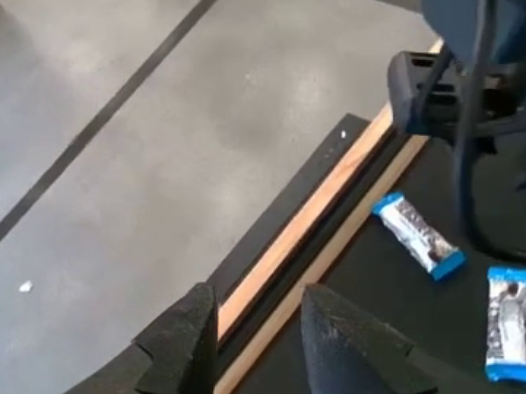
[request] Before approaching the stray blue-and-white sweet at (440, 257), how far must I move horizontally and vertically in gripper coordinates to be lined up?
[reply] right: 0.182m, then down: 0.112m
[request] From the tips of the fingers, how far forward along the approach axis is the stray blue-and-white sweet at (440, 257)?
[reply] 0.284m
